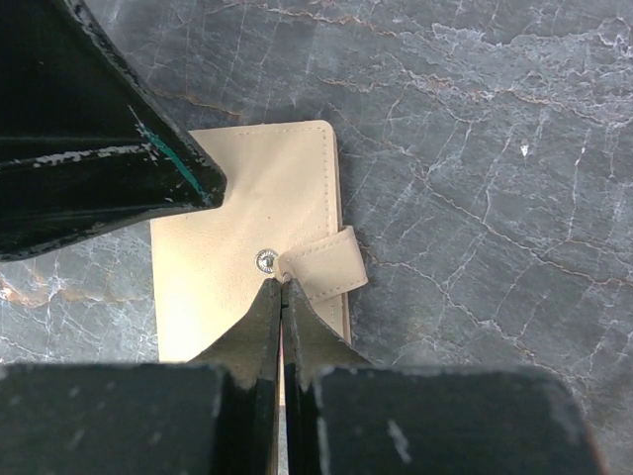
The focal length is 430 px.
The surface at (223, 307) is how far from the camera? 16.4 cm
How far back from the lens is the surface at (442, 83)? 17.3 cm
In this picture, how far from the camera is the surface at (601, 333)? 16.2 cm
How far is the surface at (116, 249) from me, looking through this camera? 18.6 cm
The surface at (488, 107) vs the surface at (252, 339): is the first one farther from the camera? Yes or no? yes
